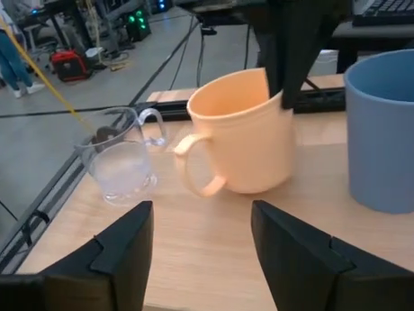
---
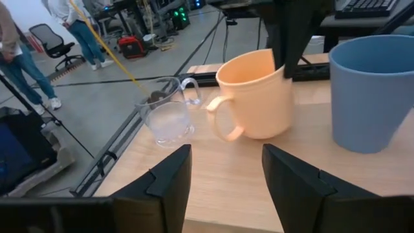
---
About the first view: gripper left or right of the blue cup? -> left
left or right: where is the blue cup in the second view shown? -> right
